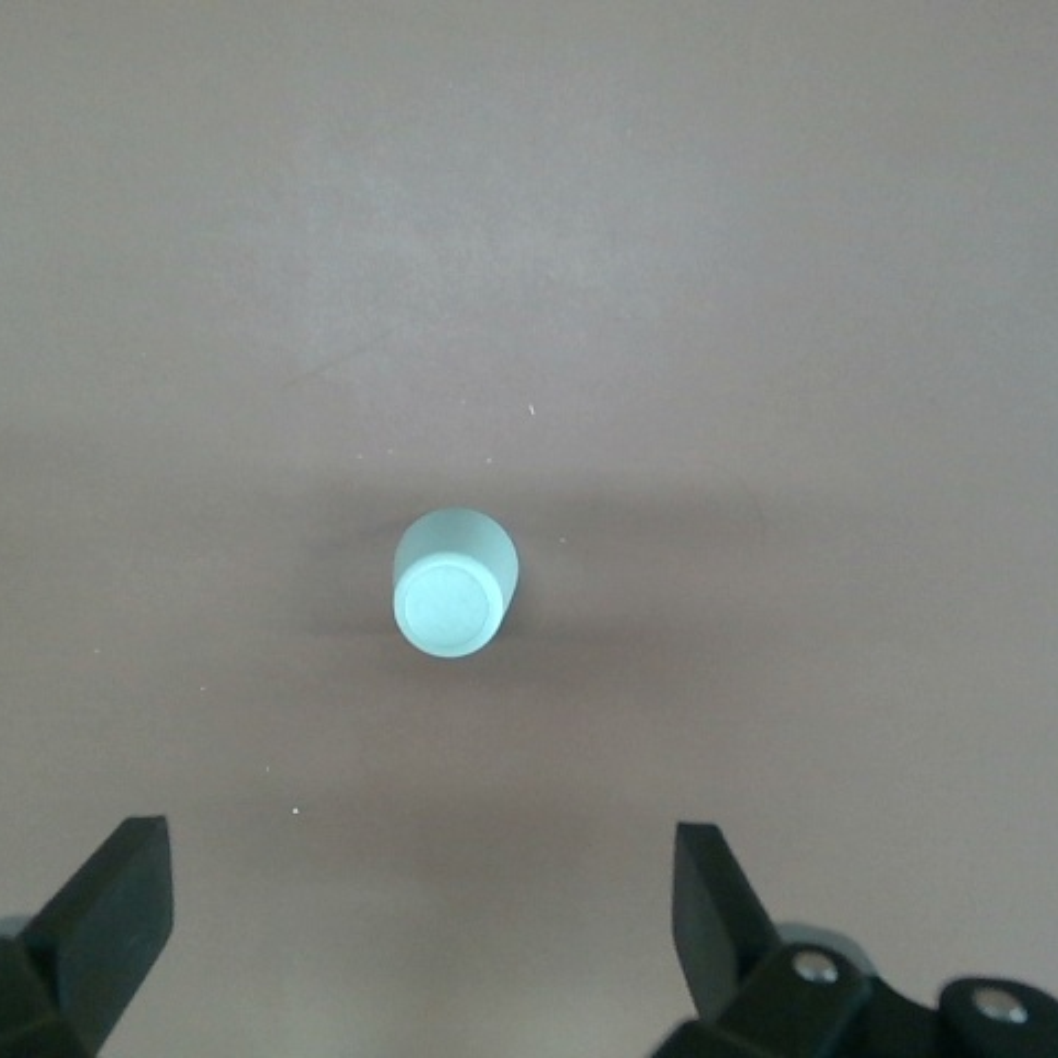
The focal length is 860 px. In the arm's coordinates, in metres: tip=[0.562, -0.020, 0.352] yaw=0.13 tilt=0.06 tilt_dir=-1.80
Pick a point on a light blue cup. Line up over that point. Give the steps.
Light blue cup: pixel (455, 560)
Spot straight below the gripper: (472, 556)
Gap right in the image ≈ -0.009 m
Gap up in the image ≈ -0.001 m
Image right, in the arm's axes = (cos(yaw), sin(yaw)) = (cos(0.13), sin(0.13)) = (0.992, 0.130)
Image up, in the arm's axes = (-sin(yaw), cos(yaw)) = (-0.130, 0.992)
Move = gap right × image right + gap up × image up = -0.009 × (0.992, 0.130) + (-0.001) × (-0.130, 0.992) = (-0.009, -0.002) m
Goal = tip + move = (0.562, -0.020) + (-0.009, -0.002) = (0.553, -0.022) m
Length of the move = √((-0.009)² + (-0.002)²) = 0.009 m
Lined up already (within 0.02 m)? 0.009 < 0.02, so yes
